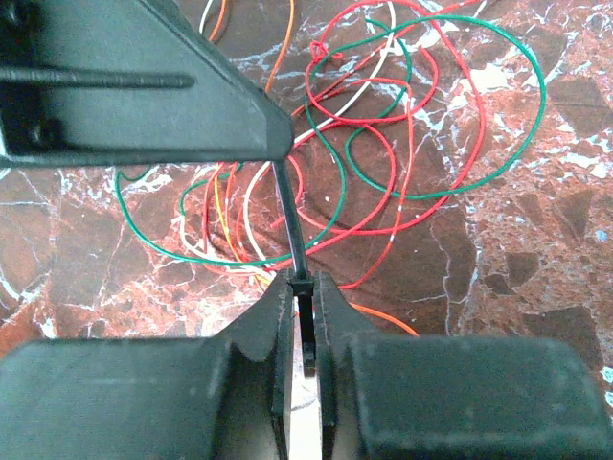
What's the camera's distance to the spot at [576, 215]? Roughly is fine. 7 inches
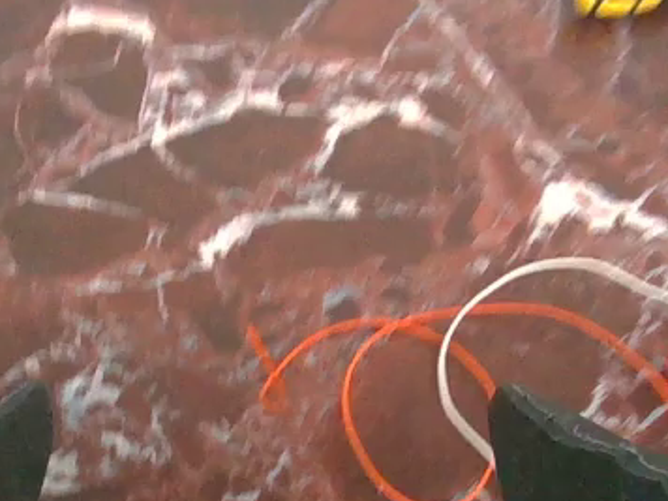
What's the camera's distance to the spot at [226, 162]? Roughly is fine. 15 inches
